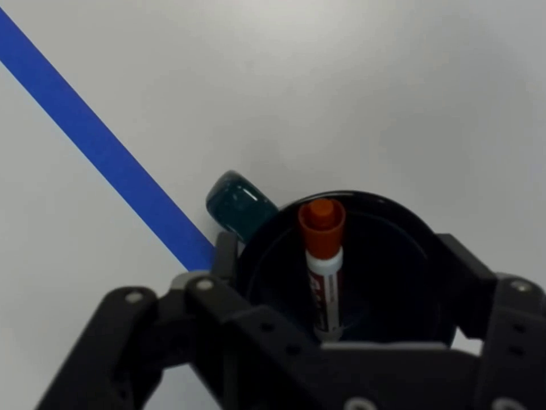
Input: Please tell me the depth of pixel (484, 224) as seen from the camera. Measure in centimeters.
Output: approx. 28.2 centimeters
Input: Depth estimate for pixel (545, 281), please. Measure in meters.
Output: approx. 0.284 meters
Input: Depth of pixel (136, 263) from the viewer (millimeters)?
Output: approx. 279 millimeters
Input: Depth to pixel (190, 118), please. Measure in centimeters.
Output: approx. 27.6 centimeters
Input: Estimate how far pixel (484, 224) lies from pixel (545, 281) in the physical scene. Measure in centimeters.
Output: approx. 5.5 centimeters
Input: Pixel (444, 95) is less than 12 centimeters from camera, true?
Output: no
